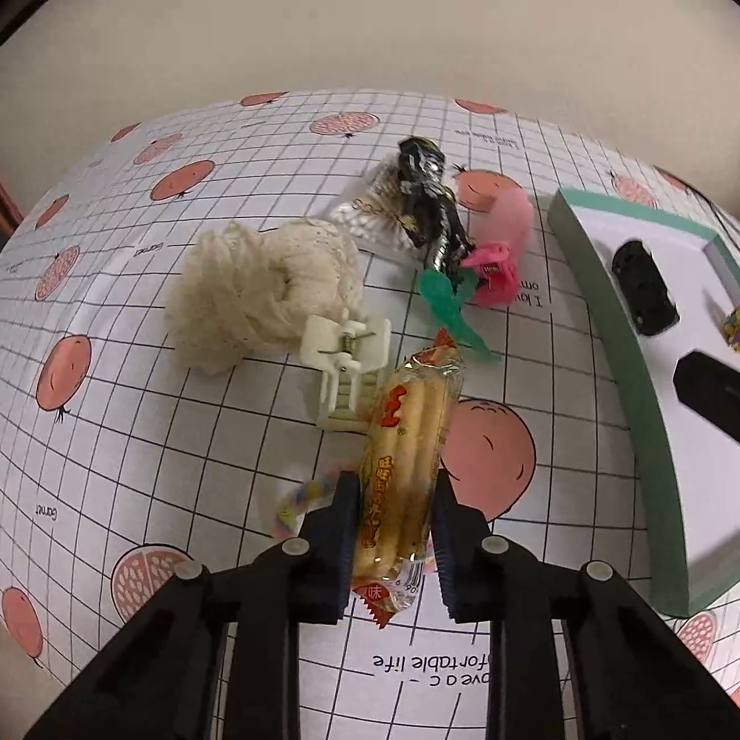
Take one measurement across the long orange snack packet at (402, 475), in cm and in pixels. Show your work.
Real size ≈ 2.6 cm
Edge pixels: (358, 465), (434, 483)
Apparent size = √((434 - 358)² + (483 - 465)²) = 78 px
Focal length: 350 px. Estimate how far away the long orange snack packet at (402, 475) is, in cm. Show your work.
Depth = focal length × real size / apparent size = 350 × 2.6 / 78 = 11.7 cm
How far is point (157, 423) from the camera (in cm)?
16.6
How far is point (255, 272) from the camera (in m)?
0.156
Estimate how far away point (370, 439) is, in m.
0.116
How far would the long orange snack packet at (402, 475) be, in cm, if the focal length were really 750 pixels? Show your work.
Depth = focal length × real size / apparent size = 750 × 2.6 / 78 = 25.0 cm
